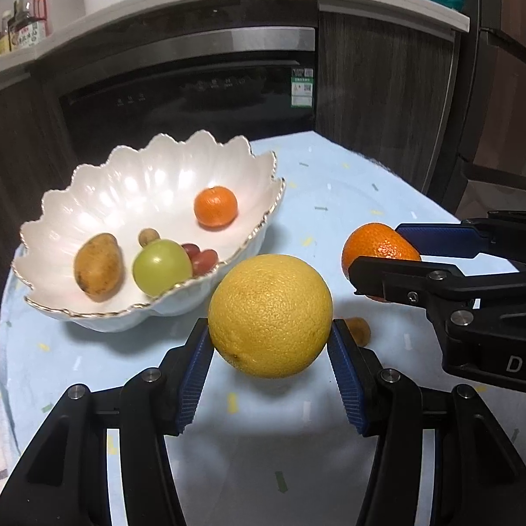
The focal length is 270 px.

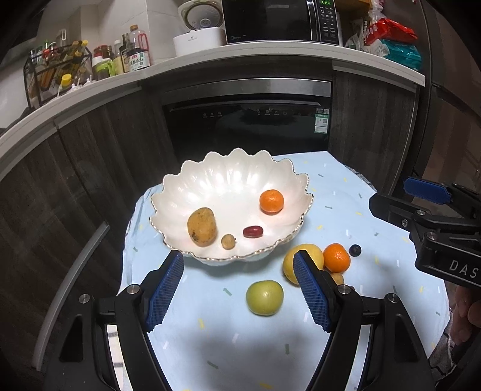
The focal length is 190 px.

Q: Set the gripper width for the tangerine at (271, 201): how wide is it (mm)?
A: around 45 mm
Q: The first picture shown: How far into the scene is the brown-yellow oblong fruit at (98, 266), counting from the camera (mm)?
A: around 190 mm
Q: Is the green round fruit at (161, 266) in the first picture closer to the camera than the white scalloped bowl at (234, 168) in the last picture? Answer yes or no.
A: yes
